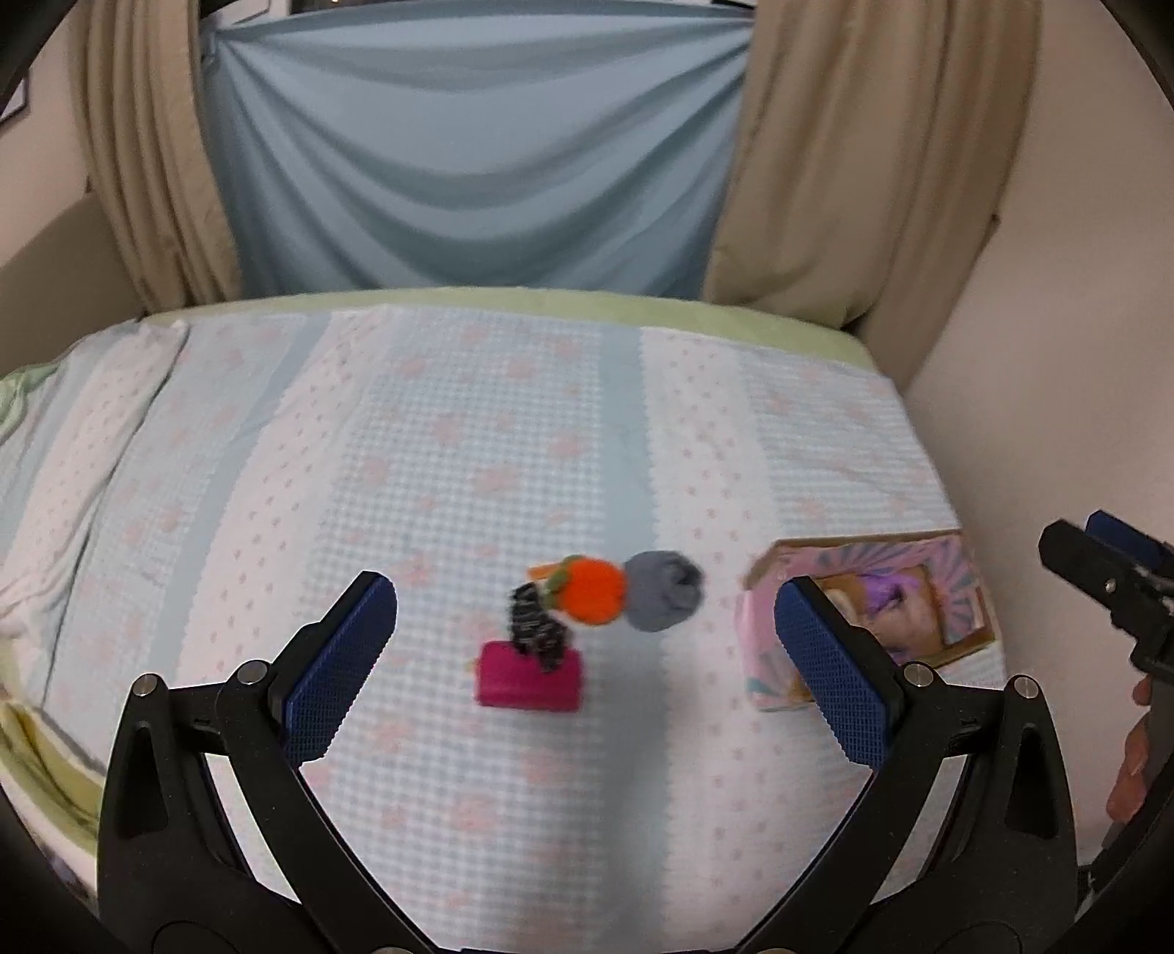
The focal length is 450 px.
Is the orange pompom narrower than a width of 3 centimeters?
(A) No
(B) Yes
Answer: (A) No
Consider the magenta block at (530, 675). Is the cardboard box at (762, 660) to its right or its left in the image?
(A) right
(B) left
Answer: (A) right
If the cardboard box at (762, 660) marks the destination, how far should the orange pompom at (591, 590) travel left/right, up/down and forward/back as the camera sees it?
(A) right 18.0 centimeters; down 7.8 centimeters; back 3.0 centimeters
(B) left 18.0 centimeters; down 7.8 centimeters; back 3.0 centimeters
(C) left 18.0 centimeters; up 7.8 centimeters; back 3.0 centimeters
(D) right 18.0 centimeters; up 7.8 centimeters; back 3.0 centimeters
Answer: (A) right 18.0 centimeters; down 7.8 centimeters; back 3.0 centimeters
